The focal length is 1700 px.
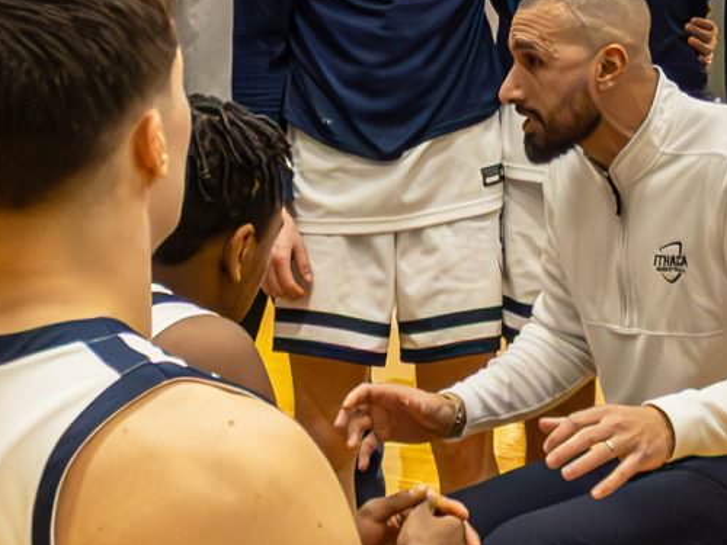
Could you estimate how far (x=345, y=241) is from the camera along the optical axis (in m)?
4.03

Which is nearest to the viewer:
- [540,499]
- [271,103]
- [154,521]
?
[154,521]

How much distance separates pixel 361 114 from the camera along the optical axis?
3.95 m

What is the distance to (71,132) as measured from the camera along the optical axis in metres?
1.40

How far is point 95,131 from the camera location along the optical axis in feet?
4.62

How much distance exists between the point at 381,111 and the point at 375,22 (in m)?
0.21

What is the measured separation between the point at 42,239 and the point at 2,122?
4.0 inches

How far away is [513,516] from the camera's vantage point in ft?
9.14

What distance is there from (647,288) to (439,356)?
122cm

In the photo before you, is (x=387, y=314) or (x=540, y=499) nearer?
(x=540, y=499)

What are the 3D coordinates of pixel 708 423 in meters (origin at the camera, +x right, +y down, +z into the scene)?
(0.51, 0.22, 2.51)

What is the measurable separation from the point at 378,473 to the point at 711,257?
27.5 inches

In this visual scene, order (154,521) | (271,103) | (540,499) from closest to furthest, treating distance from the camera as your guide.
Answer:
(154,521) < (540,499) < (271,103)

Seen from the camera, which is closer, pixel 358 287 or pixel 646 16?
pixel 646 16

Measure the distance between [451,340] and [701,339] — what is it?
4.05 ft

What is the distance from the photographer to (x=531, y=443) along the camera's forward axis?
3.84 m

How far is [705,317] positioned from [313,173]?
1.41 m

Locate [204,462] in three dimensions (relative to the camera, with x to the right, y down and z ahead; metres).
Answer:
(-0.12, 0.14, 1.28)

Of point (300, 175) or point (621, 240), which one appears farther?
point (300, 175)

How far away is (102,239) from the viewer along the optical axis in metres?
1.43

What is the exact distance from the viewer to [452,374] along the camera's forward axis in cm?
411

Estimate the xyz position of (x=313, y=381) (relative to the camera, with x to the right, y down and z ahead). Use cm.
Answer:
(-12, 26, 413)

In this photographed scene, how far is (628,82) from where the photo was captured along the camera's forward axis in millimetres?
2925
